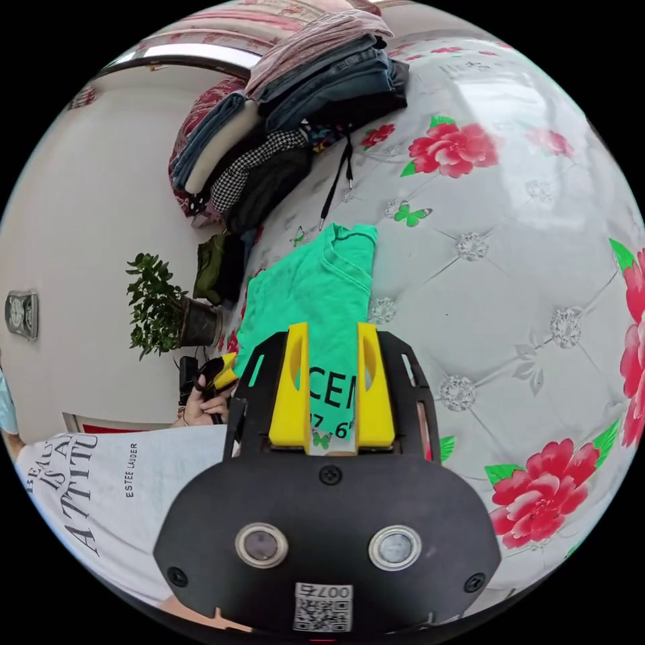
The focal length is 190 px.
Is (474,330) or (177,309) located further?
(177,309)

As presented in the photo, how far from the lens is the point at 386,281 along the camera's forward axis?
28.2 centimetres

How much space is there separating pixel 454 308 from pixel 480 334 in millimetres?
46

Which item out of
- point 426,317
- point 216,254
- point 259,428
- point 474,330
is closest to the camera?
point 259,428

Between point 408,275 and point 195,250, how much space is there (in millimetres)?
1638

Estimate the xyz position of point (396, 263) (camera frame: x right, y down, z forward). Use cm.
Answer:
(11.4, -10.4, 27.2)

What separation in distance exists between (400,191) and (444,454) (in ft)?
1.40

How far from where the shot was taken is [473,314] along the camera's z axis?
7.28 inches

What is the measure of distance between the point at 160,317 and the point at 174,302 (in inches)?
4.31

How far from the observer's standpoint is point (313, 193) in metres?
0.48

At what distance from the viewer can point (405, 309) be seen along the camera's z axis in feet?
0.84

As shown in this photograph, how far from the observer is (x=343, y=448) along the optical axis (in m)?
0.28

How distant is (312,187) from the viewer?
488 millimetres

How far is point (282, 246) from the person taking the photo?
1.820ft

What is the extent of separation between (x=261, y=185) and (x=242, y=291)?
442 mm

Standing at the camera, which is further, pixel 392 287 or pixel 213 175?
pixel 213 175

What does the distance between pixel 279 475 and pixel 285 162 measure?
0.77 meters

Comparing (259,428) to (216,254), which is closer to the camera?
(259,428)

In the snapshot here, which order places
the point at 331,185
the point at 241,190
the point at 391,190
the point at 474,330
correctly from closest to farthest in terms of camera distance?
the point at 474,330 < the point at 391,190 < the point at 331,185 < the point at 241,190

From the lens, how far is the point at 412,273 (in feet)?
0.82

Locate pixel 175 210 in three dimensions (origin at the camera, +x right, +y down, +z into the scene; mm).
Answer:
(-1189, -952, 1048)

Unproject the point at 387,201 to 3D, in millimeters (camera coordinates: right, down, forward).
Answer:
(120, -241, 297)

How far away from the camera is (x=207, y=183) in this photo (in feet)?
1.65
